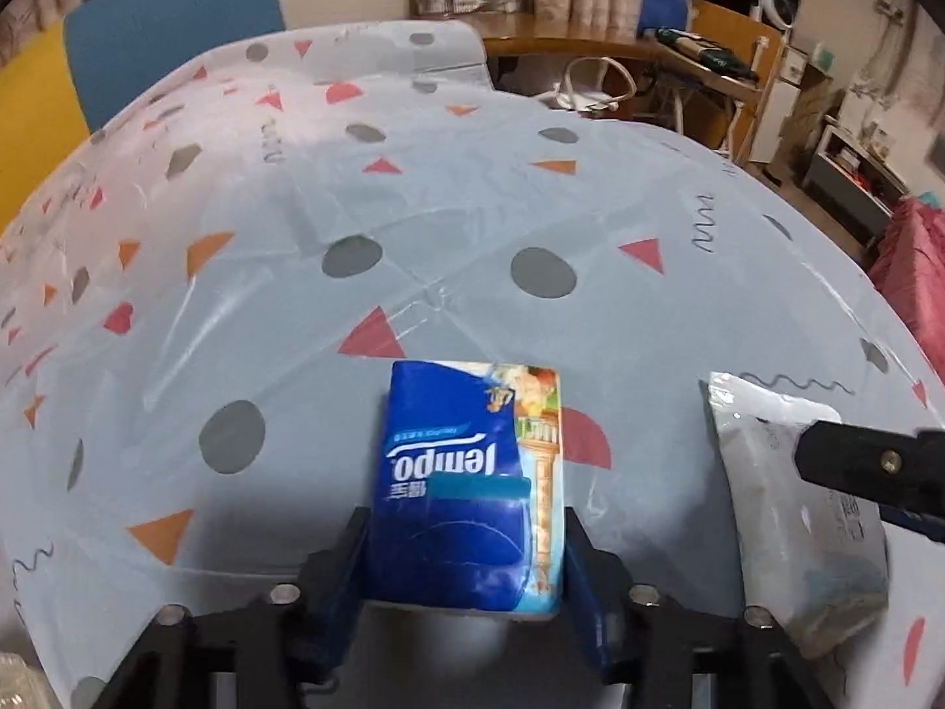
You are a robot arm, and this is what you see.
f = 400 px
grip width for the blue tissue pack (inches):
2
